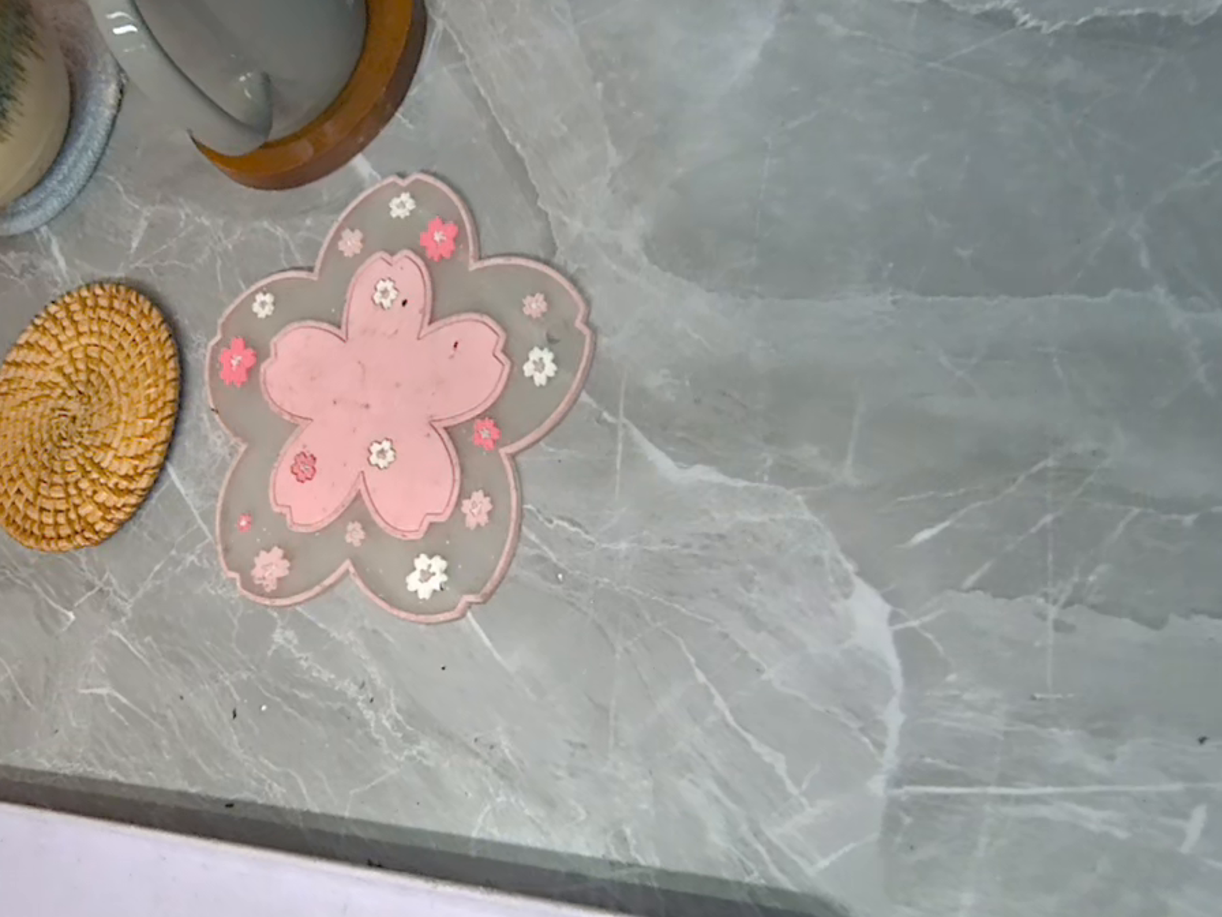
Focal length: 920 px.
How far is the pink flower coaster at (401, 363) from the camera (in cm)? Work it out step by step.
True span: about 14.3 cm
Edge pixels: (301, 601), (461, 202)
Span in pixels = sqrt((461 - 301)^2 + (601 - 202)^2) = 430 px
Distance from the camera = focal length * true span / span in pixels = 920 * 14.3 / 430 = 30.6 cm
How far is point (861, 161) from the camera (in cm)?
27.7
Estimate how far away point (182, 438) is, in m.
0.360
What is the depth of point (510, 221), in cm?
32.1
